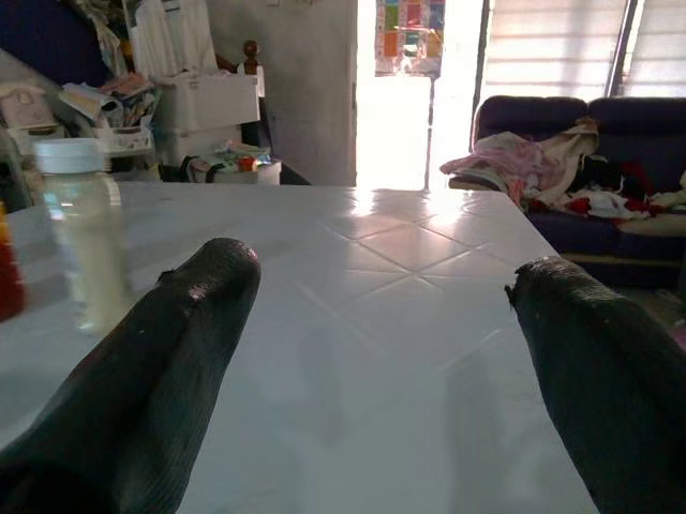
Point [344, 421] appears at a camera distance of 23.3 centimetres.
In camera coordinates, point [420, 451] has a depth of 21.4 centimetres.
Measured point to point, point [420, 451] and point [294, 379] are 8.8 centimetres apart.
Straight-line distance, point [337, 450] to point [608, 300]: 17.3 centimetres.
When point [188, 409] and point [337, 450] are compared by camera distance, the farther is point [337, 450].
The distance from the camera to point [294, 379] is 26.6 centimetres.
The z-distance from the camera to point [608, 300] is 7.5 centimetres.
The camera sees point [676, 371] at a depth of 6.2 centimetres.
